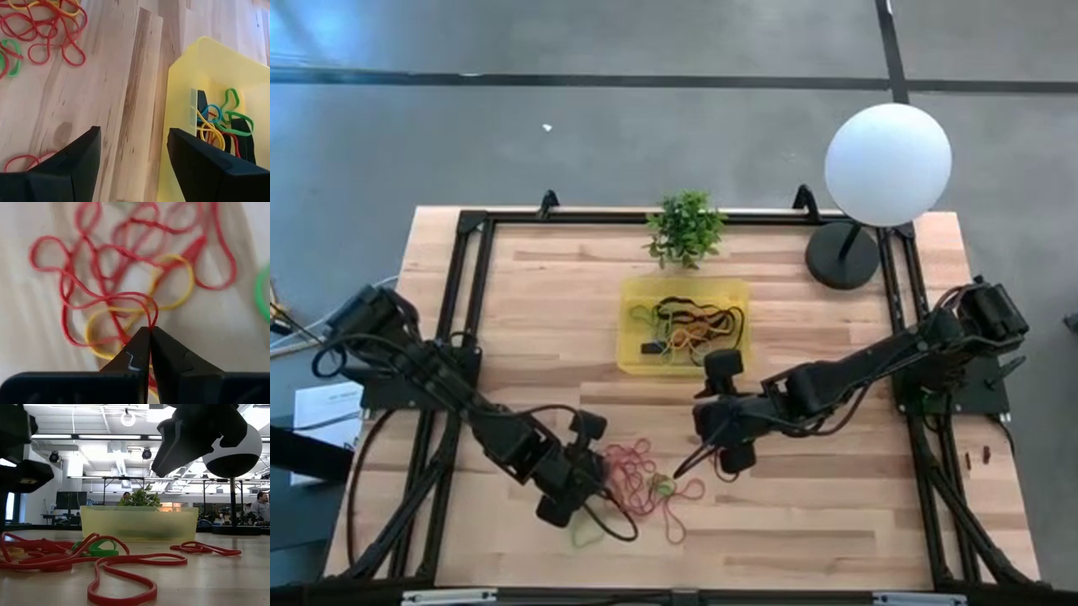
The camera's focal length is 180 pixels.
Q1. The gripper must shift which way to line up with the bin near x=183, y=112, left or right?
A1. right

Q2. How far from the camera would you say the bin near x=183, y=112 is (centimeters)? Number only.
A2. 21.3

